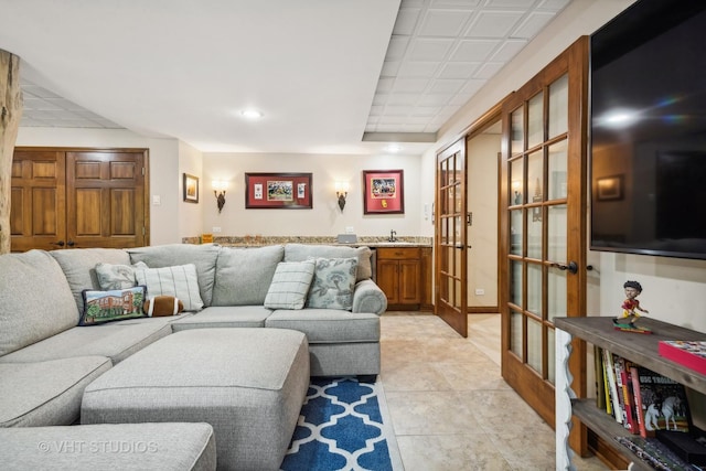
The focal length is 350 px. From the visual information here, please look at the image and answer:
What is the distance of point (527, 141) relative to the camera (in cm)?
222

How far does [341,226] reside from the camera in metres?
5.35

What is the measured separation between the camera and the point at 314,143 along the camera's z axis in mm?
4758

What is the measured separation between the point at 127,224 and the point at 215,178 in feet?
4.39

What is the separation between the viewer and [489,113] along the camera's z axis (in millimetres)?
2947

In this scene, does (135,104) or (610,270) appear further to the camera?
(135,104)

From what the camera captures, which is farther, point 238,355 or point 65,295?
point 65,295

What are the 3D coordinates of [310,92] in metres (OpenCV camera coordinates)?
(-0.36, -1.23, 3.00)

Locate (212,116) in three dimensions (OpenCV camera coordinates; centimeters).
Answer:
(-145, -123, 360)

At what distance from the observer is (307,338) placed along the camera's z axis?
2396 mm

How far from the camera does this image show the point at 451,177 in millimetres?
3932

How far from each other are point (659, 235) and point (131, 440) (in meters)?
1.79

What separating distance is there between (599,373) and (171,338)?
6.69 ft

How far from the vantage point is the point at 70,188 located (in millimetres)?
4492

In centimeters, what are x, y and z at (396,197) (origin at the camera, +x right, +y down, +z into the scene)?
(67, -58, 536)

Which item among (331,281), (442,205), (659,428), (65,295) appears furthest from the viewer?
(442,205)

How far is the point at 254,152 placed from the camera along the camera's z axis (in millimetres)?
5289

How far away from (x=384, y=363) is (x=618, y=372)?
5.99 feet

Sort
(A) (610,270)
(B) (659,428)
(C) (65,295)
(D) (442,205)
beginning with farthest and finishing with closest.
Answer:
(D) (442,205), (C) (65,295), (A) (610,270), (B) (659,428)

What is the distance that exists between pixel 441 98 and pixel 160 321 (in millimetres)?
3089

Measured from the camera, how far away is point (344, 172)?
5355 mm

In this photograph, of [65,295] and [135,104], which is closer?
[65,295]

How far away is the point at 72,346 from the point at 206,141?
343 centimetres
